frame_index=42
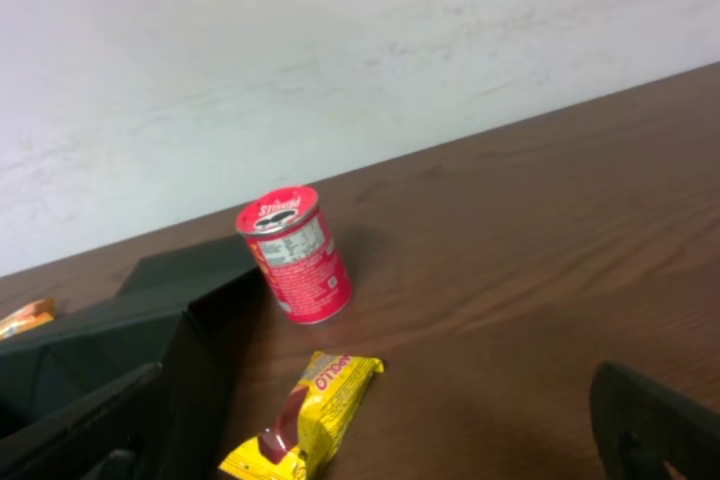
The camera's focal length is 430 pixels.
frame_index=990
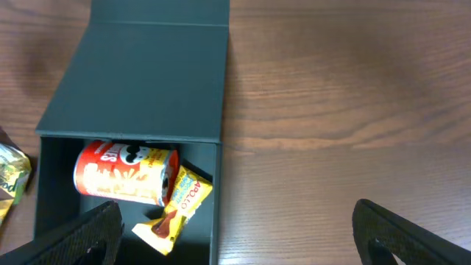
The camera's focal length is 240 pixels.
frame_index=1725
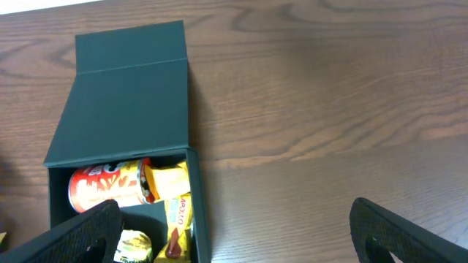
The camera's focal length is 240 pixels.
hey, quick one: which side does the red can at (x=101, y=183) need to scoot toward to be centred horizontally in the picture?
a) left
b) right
b)
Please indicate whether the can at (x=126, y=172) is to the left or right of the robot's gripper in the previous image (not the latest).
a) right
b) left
b)
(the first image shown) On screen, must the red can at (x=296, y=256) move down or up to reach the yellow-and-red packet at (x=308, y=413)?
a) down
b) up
a)
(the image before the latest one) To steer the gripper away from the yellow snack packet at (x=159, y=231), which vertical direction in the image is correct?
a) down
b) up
b)
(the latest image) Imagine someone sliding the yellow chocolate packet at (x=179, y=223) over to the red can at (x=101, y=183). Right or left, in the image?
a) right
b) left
b)
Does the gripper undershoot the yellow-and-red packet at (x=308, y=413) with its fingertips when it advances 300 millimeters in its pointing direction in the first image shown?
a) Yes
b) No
b)
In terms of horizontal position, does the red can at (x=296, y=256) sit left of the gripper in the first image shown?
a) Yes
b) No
a)
